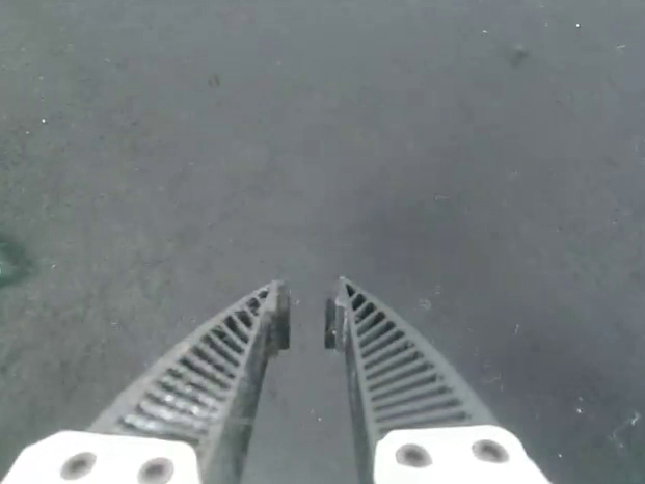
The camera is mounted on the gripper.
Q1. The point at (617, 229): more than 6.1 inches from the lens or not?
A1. Yep

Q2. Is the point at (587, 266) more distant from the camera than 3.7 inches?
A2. Yep

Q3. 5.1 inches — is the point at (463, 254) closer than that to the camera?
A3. Nope

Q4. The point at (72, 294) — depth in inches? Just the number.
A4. 8.8

